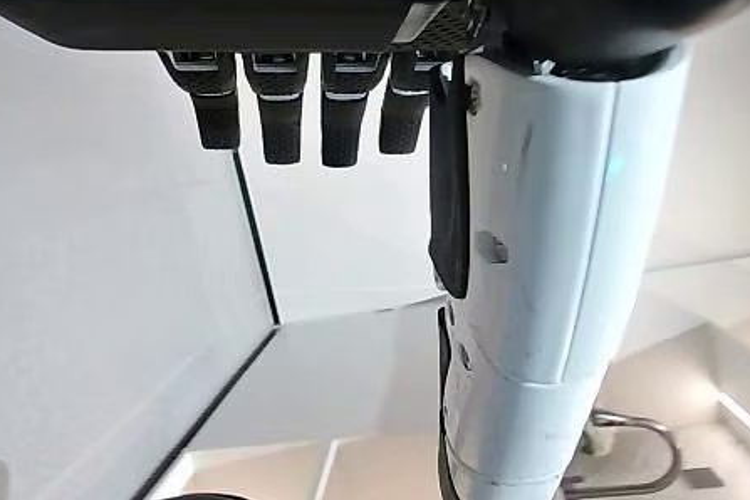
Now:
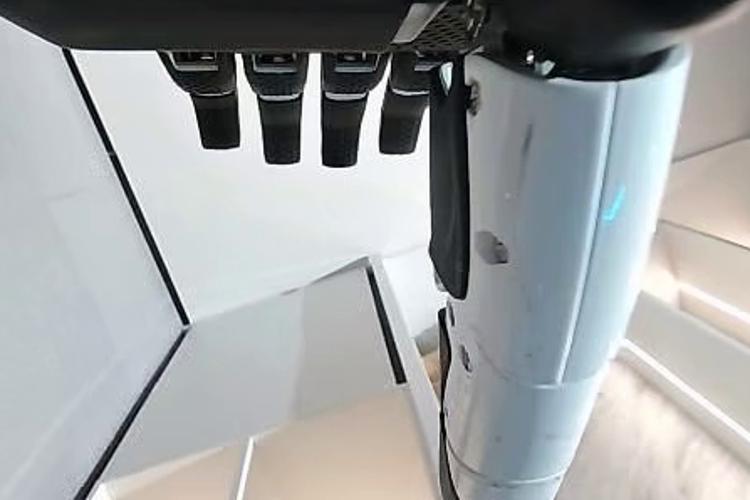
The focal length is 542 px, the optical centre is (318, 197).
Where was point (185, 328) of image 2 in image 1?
[275, 327]
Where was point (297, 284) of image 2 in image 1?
[392, 305]
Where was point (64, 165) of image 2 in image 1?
[195, 156]
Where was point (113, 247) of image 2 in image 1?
[224, 239]
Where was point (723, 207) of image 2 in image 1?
out of view
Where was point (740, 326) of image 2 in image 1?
out of view
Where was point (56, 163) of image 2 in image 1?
[188, 153]
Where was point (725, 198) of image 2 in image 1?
out of view
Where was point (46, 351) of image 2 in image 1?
[157, 320]
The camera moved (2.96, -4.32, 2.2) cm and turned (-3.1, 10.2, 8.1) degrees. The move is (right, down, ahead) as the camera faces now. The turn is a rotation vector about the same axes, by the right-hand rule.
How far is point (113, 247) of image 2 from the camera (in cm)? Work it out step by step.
In image 1: (224, 239)
Lens distortion: small
Without the rotation = (224, 239) rotated by (3.1, -10.2, -8.1) degrees = (126, 231)
Shift in y = 231 - 247 = -16 px
Pixels from centre = 231 - 197 = 34 px
Depth = (focal length * move down - pixels from centre * move ahead) / shift = (542 * (-4.32) - 34 * 2.2) / (-16) = (-2341.44 - 74.8) / (-16) = -2416.24 / (-16) = 151.0 cm
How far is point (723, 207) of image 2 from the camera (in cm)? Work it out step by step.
In image 1: out of view, so can't triangulate
Estimated depth: about 167.0 cm
